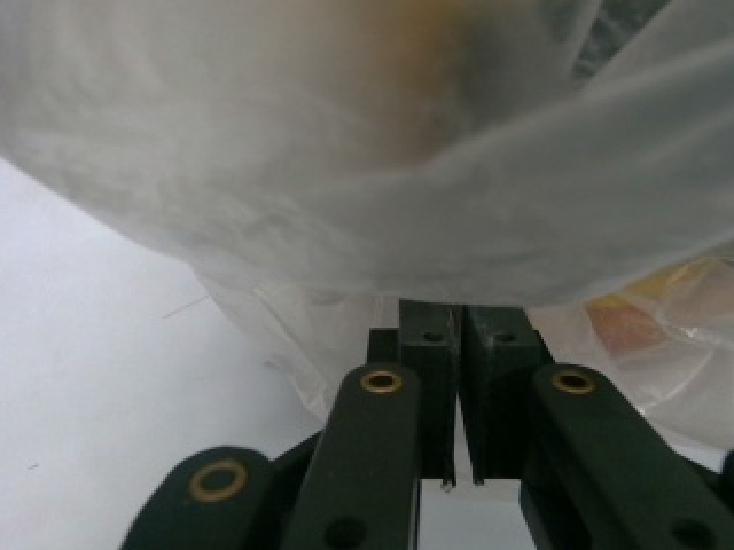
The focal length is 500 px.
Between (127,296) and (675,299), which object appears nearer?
(675,299)

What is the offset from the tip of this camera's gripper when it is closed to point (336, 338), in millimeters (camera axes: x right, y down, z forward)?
(-27, 14, 52)

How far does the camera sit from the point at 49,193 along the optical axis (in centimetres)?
22.4

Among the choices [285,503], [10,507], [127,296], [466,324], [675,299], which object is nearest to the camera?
[285,503]

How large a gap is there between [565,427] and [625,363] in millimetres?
111

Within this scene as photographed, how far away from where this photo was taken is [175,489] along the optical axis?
2.22 inches

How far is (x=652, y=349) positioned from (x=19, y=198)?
0.26 metres

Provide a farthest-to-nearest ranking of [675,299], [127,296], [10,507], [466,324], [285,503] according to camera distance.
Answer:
1. [127,296]
2. [675,299]
3. [10,507]
4. [466,324]
5. [285,503]

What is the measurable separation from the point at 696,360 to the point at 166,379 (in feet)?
0.56

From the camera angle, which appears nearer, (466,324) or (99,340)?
(466,324)

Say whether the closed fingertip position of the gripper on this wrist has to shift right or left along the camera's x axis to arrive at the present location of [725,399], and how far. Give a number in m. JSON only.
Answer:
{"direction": "right", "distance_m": 0.094}

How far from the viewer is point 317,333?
0.17m

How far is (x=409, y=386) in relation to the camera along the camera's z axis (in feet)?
0.23

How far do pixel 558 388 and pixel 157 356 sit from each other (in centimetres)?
13.7

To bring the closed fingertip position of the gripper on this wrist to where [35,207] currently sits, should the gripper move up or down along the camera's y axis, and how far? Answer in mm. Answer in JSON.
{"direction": "up", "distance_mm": 35}

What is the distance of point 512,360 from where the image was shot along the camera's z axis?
77 millimetres

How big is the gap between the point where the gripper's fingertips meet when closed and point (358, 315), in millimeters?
59

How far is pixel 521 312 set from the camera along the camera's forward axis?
0.09 meters

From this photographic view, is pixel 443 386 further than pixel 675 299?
No

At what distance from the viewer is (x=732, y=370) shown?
15.4 cm

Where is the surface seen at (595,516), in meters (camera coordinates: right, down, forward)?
(0.025, 0.027, 0.053)

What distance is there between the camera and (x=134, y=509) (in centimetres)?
13.5

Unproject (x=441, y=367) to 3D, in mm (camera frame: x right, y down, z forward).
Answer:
(12, 15, 80)

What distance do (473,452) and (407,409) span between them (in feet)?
0.08

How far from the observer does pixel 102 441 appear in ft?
0.49

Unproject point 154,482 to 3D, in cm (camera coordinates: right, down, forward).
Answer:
(-5.8, 5.7, 14.0)

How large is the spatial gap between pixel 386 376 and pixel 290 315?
101 millimetres
